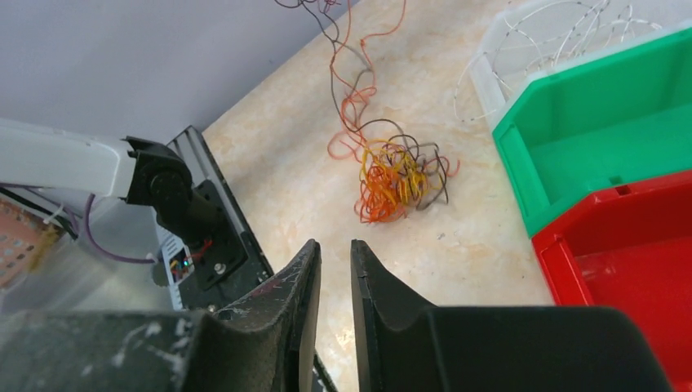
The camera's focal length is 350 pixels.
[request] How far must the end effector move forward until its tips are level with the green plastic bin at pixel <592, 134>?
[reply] 18.1 cm
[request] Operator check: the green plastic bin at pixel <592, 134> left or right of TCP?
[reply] Right
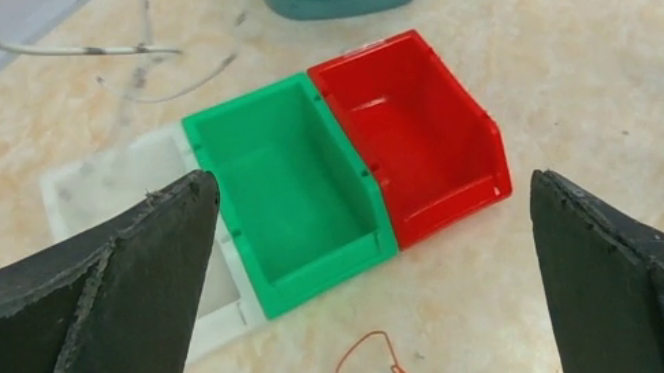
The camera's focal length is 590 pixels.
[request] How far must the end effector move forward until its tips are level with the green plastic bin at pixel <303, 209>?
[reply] 20.2 cm
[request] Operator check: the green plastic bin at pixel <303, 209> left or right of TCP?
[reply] Left
